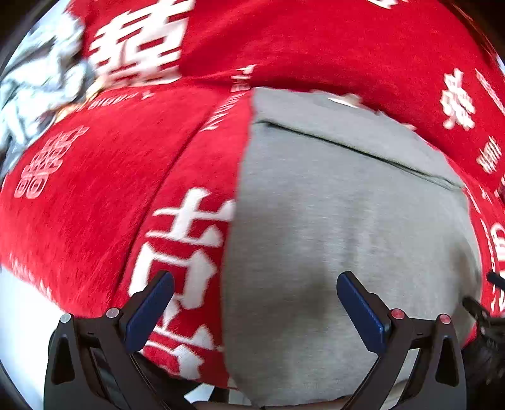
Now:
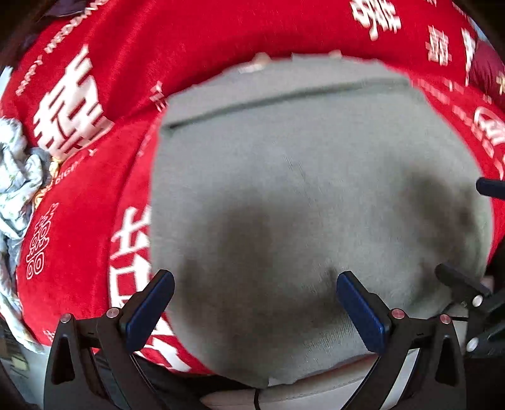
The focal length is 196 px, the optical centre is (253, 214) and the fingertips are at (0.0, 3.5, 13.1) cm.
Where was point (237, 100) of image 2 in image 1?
[338, 135]
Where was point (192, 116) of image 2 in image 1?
[294, 126]
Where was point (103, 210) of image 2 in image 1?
[148, 169]
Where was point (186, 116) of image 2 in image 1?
[288, 125]
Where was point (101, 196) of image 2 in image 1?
[149, 152]
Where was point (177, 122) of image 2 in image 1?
[279, 124]
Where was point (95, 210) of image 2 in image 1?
[137, 164]
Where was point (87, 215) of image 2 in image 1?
[125, 165]
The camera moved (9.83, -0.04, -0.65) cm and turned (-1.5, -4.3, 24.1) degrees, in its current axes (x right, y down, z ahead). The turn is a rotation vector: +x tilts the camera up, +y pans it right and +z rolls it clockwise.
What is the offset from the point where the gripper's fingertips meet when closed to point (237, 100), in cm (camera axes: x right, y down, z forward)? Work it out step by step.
Same point in image 1: (338, 135)
Lens distortion: too large to triangulate
Estimated depth ≈ 21.9 cm
Right of the camera ≈ -2.1 cm
Down from the camera ≈ -14.6 cm
From the fingertips = (right, down, depth) - fingertips = (-2.1, -14.6, 21.9) - (0.0, 3.5, 13.1) = (-2.1, -18.1, 8.8) cm
Between the fingers? no
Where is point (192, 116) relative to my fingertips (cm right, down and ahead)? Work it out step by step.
Same point in image 1: (294, 126)
Lens distortion: too large to triangulate
Estimated depth ≈ 22.4 cm
Right of the camera ≈ -8.0 cm
Down from the camera ≈ -12.9 cm
From the fingertips = (right, down, depth) - fingertips = (-8.0, -12.9, 22.4) - (0.0, 3.5, 13.1) = (-8.0, -16.4, 9.3) cm
Between the fingers? no
